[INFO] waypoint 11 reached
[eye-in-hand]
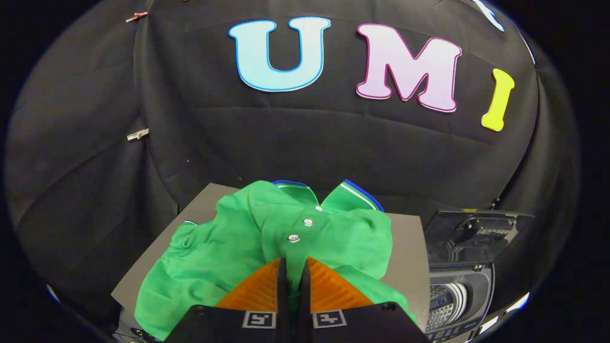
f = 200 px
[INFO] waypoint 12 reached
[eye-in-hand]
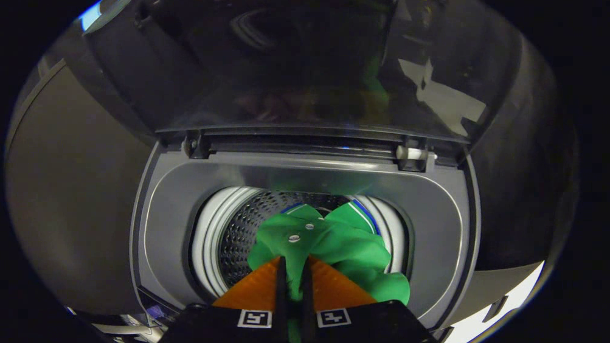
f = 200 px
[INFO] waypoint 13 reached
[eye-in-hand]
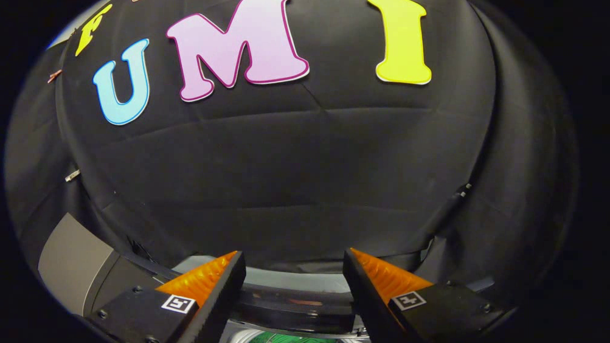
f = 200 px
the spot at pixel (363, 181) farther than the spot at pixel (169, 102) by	187 millimeters
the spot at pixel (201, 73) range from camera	441 millimeters
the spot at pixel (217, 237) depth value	853 millimeters
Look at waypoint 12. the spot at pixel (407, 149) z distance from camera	185 millimeters
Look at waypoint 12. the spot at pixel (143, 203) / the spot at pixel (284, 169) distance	213 millimeters
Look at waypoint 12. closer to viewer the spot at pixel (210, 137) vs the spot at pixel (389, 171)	The spot at pixel (389, 171)
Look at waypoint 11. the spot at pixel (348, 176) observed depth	855 millimeters
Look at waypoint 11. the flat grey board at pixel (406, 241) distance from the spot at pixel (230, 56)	830 millimeters
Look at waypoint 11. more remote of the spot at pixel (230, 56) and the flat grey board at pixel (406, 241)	The spot at pixel (230, 56)
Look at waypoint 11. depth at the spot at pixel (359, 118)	690 millimeters
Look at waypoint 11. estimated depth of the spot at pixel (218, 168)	949 millimeters
